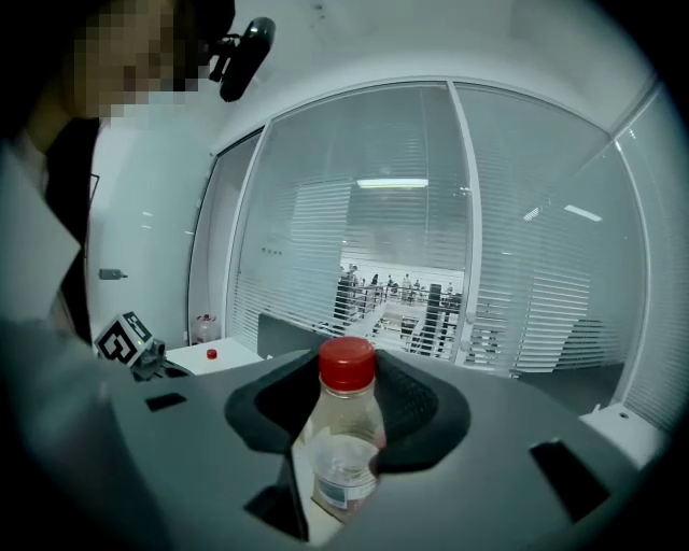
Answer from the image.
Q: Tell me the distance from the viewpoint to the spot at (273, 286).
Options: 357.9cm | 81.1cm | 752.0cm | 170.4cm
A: 81.1cm
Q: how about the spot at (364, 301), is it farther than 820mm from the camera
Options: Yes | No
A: No
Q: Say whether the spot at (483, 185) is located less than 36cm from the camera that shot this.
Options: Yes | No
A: No
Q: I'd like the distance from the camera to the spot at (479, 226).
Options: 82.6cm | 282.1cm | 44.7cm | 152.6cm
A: 44.7cm
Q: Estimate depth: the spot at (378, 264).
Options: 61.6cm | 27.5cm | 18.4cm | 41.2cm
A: 61.6cm
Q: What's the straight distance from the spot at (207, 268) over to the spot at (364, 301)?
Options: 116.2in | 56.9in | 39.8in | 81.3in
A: 81.3in
